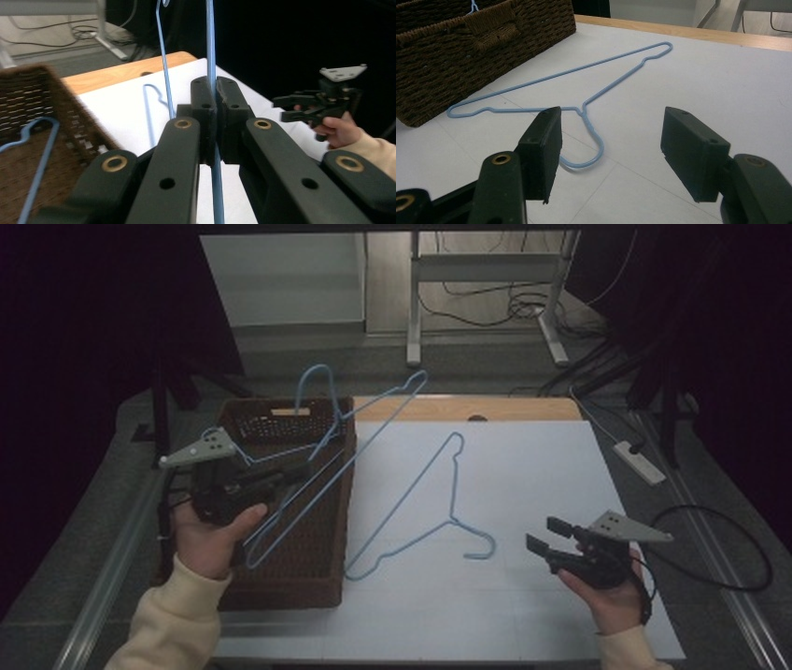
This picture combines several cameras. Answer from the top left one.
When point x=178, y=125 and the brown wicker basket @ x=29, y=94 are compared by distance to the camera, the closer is point x=178, y=125.
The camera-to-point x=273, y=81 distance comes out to 124.9 centimeters.
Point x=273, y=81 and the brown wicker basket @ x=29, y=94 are 119.6 centimeters apart.
